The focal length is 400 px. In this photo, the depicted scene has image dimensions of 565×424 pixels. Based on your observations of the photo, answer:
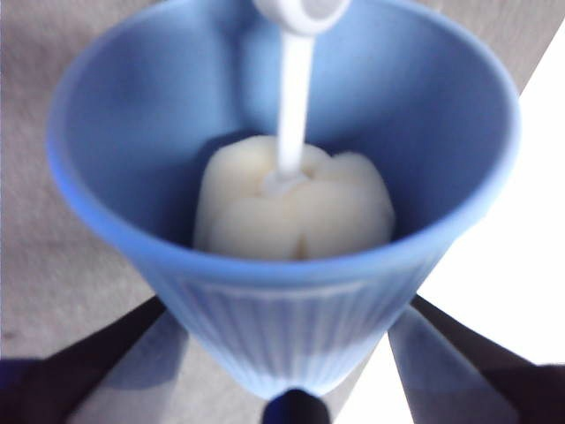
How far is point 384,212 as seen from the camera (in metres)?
0.10

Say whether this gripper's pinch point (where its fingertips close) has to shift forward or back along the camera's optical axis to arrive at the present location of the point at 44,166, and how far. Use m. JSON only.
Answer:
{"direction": "forward", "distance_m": 0.037}

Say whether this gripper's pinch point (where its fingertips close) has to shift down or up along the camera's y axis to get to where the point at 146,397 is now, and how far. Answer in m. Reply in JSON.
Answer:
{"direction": "down", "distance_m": 0.019}

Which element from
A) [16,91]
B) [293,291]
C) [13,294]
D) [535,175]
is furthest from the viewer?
[535,175]

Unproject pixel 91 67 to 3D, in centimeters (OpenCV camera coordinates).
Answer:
(-3.6, -2.6, 7.3)

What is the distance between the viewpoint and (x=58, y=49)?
0.15m

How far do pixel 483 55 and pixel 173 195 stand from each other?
0.08 metres

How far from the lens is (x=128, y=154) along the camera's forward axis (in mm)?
87

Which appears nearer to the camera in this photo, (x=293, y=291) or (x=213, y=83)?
(x=293, y=291)

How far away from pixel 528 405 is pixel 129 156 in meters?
0.09

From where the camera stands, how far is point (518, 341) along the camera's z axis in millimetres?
622

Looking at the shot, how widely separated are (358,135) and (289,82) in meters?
0.04

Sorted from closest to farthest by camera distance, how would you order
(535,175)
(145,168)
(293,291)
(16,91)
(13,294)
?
(293,291)
(145,168)
(16,91)
(13,294)
(535,175)

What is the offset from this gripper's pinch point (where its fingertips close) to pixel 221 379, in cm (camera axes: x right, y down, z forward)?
(-6.7, 13.9, 25.7)

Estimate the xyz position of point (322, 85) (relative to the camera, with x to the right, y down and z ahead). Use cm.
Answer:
(0.9, -3.5, 11.0)

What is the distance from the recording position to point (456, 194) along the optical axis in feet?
0.26

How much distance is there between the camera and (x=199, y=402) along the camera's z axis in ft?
1.26

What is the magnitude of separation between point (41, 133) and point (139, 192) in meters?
0.10

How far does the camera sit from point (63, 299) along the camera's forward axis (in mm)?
214

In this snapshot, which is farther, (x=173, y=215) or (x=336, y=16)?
(x=173, y=215)

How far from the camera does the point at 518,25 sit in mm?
433

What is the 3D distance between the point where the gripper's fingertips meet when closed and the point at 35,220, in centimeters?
12.6

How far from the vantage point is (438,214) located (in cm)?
8.6

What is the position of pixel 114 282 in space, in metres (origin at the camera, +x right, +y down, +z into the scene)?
(-0.102, 0.042, 0.232)

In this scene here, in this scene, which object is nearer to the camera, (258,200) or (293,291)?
(293,291)

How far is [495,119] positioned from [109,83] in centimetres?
7.3

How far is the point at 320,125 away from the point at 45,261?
6.18 inches
